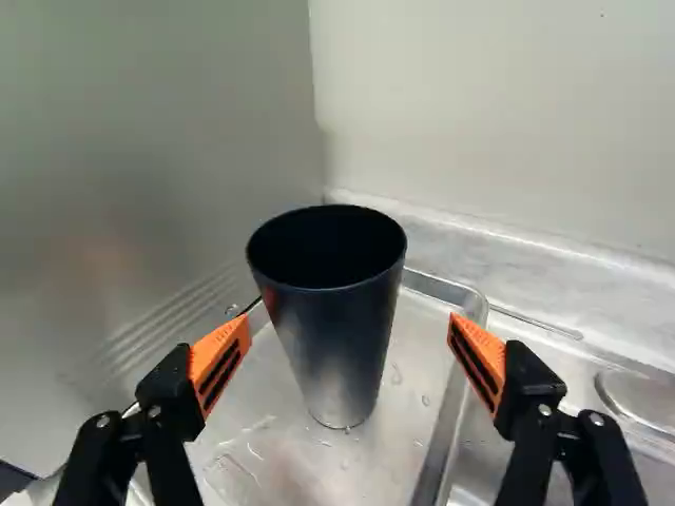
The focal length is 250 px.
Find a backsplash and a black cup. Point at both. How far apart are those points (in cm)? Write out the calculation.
Backsplash: pixel (507, 238), depth ≈ 28.9 cm
Black cup: pixel (335, 326), depth ≈ 12.8 cm
Gap in the image plane ≈ 20.2 cm
Depth gap = 28.9 − 12.8 = 16.1 cm
Total distance = √(gap in the image plane² + depth gap²) = √(20.2² + 16.1²) = 25.8 cm
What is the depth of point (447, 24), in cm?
23.5
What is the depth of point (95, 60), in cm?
12.5
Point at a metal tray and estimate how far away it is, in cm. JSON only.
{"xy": [259, 447], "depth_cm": 20.2}
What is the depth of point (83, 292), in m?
0.153
